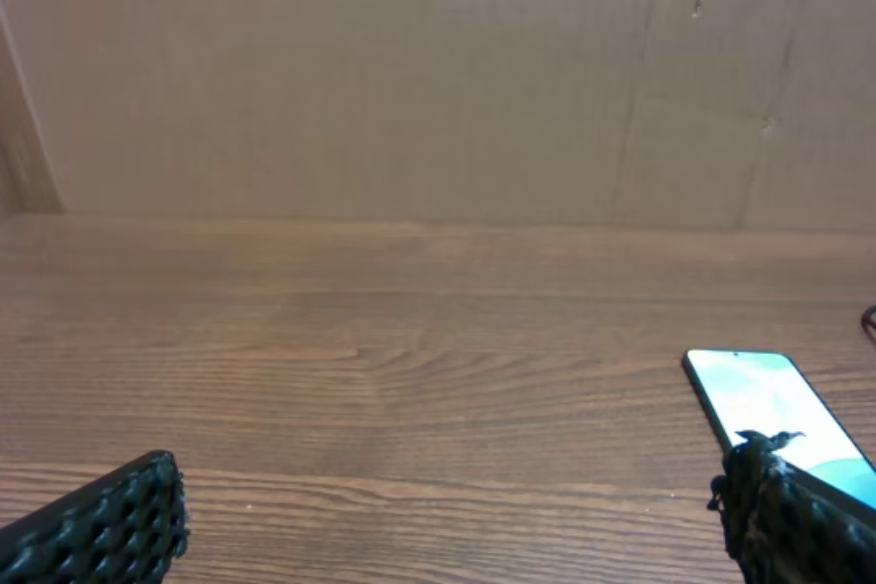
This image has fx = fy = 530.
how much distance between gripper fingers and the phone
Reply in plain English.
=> Right now, the phone is 33.7 centimetres from the gripper tips.
